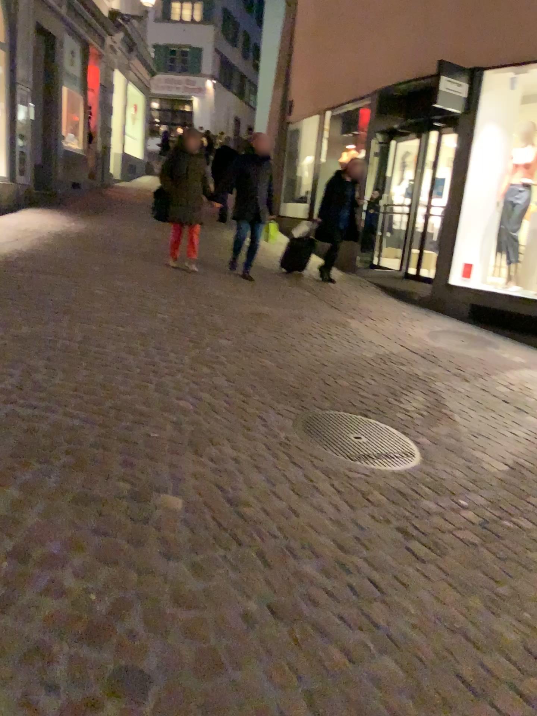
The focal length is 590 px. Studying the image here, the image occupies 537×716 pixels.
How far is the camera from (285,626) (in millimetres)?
1745

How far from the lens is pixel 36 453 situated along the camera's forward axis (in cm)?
238

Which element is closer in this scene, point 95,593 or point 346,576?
point 95,593

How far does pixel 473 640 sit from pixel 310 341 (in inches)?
128

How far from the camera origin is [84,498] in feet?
7.03

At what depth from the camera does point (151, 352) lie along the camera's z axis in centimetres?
388

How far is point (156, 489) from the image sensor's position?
230cm

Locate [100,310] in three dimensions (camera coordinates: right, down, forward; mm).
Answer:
(-1290, -307, 4574)

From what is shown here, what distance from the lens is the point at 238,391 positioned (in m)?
3.53

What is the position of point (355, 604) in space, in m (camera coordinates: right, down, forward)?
(0.28, 0.82, 1.91)

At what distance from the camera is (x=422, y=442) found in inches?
134

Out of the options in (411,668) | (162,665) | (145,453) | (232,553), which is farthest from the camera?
(145,453)

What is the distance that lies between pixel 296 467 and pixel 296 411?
71 cm

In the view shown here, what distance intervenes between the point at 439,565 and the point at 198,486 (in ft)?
3.21

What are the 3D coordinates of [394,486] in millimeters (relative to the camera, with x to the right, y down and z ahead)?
(597, 642, 2779)

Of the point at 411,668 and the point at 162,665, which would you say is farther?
the point at 411,668

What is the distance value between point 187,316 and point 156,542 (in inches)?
122

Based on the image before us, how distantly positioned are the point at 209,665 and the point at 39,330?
9.30 feet

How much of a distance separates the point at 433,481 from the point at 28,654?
205cm

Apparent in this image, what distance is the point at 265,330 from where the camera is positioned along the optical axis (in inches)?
196

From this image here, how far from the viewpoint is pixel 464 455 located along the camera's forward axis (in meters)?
3.35

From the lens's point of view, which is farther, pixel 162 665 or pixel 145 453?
pixel 145 453

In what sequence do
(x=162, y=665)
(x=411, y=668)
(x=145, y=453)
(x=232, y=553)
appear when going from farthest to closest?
(x=145, y=453)
(x=232, y=553)
(x=411, y=668)
(x=162, y=665)
